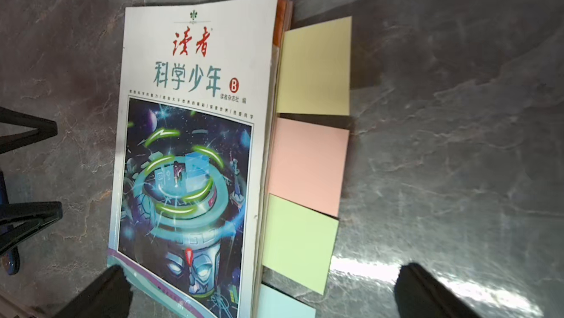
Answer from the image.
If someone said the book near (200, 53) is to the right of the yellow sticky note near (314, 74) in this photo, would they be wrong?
yes
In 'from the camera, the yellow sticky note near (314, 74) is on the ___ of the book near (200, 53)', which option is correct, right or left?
right
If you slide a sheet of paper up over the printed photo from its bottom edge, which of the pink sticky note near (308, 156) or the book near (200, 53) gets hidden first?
the pink sticky note
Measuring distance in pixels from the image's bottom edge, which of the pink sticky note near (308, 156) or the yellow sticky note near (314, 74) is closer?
the pink sticky note
